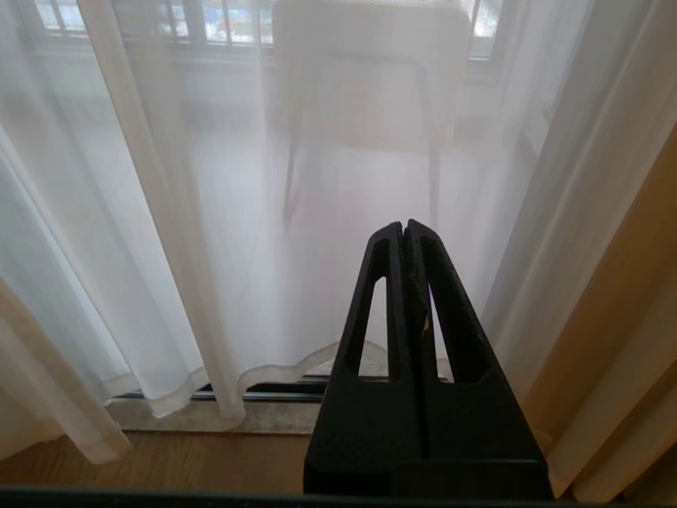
the pale chair near [365, 77] camera distance:
0.594 m.
sensor-to-pixel [472, 71] distance:
0.594 m.
pixel [39, 406] camera distance:
0.969 m.
pixel [25, 383] z-depth:
0.925 m.
depth to pixel [676, 341]:
0.608 m.
straight-line distance pixel [238, 319] to the pale chair near [365, 77]:
0.504 m.
